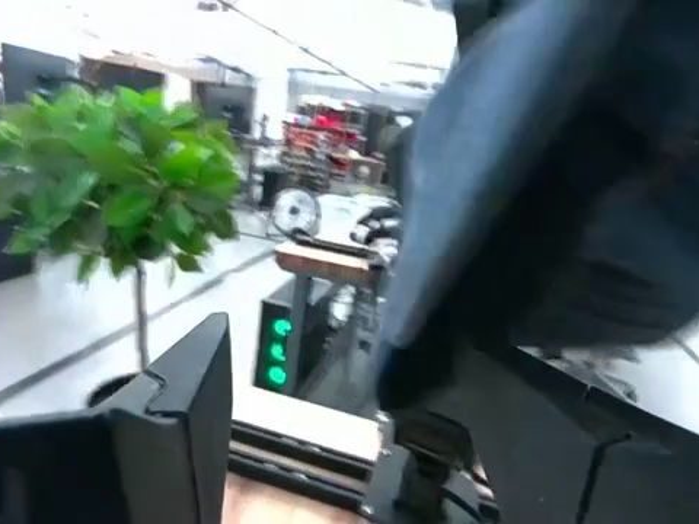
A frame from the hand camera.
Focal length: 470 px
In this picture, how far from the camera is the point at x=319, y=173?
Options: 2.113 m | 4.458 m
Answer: 4.458 m
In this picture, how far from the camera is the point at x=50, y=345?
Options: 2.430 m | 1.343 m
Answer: 2.430 m
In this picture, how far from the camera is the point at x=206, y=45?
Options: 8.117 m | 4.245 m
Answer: 4.245 m
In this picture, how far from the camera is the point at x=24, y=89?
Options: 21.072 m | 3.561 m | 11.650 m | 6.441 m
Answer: 3.561 m
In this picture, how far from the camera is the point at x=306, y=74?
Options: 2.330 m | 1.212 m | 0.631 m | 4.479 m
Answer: 4.479 m
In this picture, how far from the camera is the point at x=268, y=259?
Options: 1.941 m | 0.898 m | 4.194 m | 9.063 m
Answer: 4.194 m
